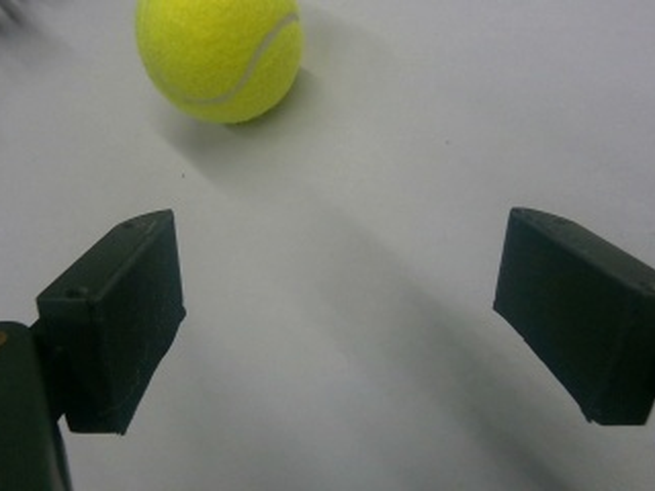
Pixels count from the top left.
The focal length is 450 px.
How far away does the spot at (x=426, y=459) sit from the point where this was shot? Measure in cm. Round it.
12
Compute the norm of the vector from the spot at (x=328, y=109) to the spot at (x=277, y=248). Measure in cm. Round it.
7
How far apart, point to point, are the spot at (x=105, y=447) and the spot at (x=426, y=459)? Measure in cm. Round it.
10
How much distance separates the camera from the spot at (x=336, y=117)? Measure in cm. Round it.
19
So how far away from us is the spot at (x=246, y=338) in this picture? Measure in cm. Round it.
15
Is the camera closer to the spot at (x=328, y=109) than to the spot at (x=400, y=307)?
No
